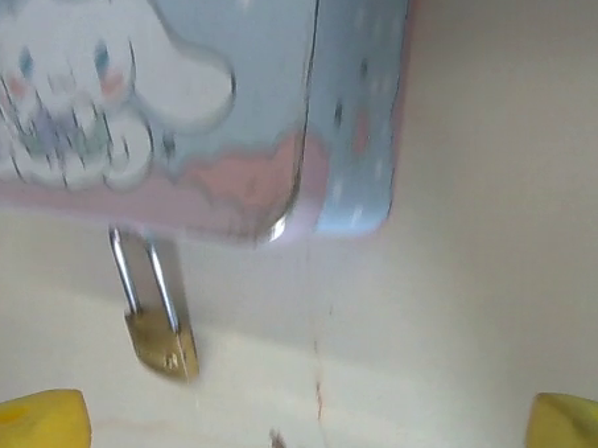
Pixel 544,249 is 0 millimetres above the tabletop.
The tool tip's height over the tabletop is 91 millimetres.
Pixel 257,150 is 75 millimetres above the tabletop.
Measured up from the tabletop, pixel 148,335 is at 21 millimetres.
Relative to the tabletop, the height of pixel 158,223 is 74 millimetres.
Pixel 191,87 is 74 millimetres above the tabletop.
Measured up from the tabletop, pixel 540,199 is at 0 millimetres.
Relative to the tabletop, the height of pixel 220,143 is 74 millimetres.
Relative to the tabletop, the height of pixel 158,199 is 74 millimetres.
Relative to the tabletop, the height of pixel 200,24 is 74 millimetres.
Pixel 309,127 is 71 millimetres above the tabletop.
